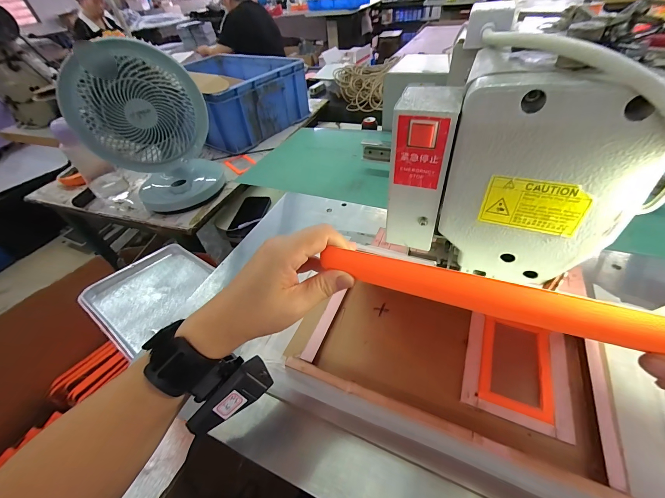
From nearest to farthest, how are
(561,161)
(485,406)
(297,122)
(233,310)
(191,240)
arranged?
(561,161), (233,310), (485,406), (191,240), (297,122)

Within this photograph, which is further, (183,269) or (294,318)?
(183,269)

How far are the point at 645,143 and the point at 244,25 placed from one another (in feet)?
7.252

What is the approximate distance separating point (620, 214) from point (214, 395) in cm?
30.9

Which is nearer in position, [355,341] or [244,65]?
[355,341]

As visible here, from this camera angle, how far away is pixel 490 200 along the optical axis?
0.680 ft

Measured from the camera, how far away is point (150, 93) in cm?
52.7

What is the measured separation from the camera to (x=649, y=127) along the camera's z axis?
0.152 meters

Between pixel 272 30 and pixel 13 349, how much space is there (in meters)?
2.090

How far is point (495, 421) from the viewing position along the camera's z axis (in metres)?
0.266

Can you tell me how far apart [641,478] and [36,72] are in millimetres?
1917

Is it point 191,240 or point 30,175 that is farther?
point 30,175

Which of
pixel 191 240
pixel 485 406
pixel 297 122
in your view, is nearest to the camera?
pixel 485 406

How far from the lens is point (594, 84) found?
0.154 m

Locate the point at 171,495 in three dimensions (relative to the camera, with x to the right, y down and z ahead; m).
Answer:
(-0.183, 0.280, 0.330)

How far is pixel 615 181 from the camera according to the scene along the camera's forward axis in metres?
0.170

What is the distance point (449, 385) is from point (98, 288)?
0.576m

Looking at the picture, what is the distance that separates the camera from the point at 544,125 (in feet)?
0.562

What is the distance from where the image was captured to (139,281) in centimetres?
53.1

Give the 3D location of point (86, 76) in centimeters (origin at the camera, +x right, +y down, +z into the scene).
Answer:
(-40.6, -28.5, 47.9)

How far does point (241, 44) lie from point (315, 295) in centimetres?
212.5

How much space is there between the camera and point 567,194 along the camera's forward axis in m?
0.184

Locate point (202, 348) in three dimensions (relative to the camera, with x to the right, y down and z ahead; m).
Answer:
(-0.099, 0.075, 0.220)
